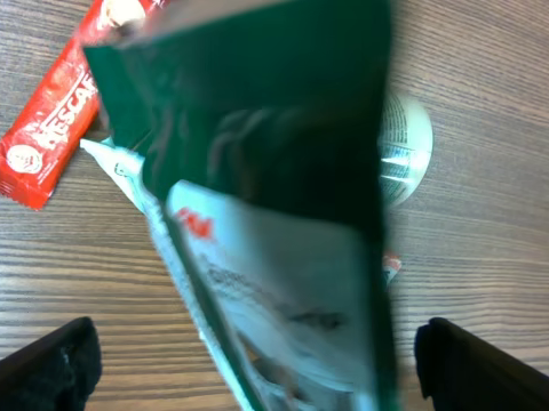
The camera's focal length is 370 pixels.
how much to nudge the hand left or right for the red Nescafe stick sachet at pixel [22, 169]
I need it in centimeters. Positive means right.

-11.5

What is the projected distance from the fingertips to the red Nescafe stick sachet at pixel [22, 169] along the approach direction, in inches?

3.7

